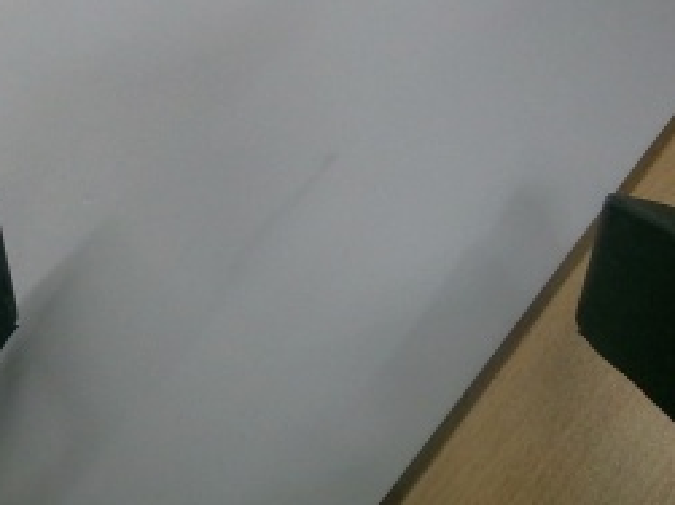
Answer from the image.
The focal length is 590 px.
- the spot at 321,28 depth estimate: 5.1in
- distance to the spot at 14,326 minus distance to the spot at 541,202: -1.0in
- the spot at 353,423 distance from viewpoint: 4.0in
